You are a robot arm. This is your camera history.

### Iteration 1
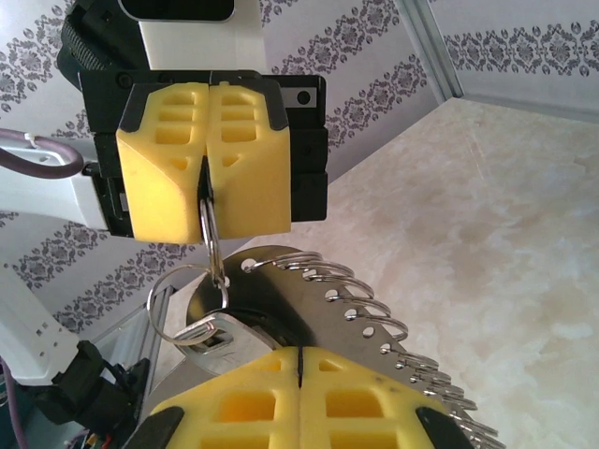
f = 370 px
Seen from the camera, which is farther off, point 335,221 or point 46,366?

Point 335,221


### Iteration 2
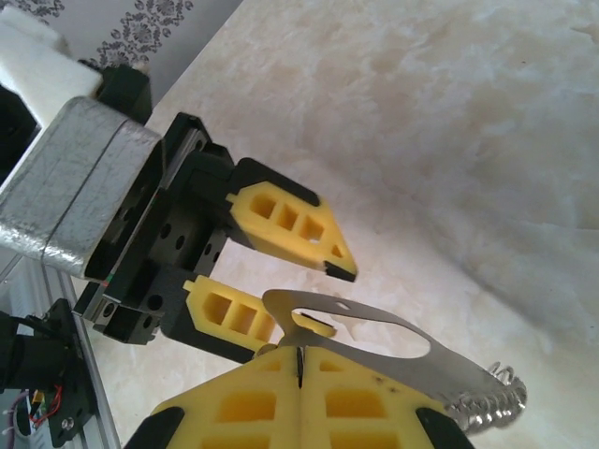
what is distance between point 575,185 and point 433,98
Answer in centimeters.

14.8 cm

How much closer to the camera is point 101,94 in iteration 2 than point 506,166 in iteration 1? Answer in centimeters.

38.0 cm

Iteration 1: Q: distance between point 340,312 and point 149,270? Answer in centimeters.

76.8 cm

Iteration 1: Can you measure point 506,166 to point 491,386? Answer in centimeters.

30.1 cm

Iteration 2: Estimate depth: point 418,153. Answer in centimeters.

34.3 cm

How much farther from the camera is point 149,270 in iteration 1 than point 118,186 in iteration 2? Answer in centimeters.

70.5 cm

